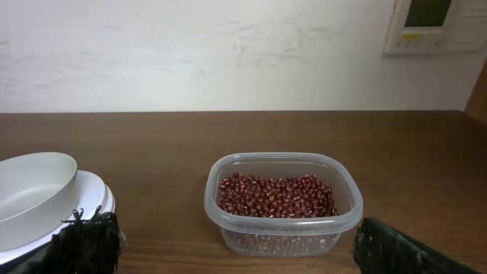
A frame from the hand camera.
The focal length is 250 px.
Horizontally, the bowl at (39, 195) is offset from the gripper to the left.
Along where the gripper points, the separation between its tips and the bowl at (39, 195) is 6.8 inches.
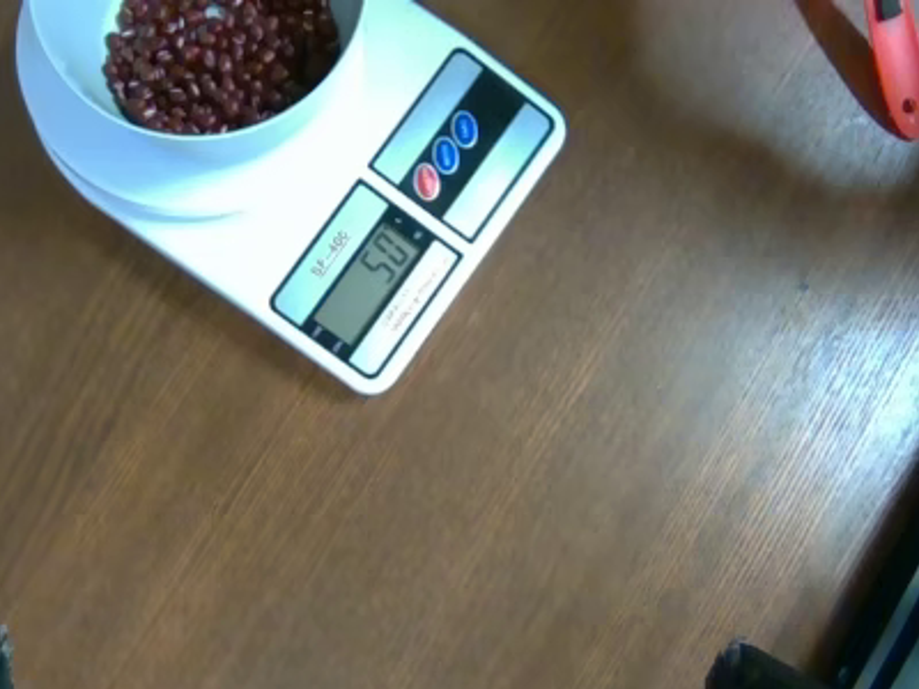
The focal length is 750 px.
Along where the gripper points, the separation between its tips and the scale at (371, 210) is 10.0 inches.
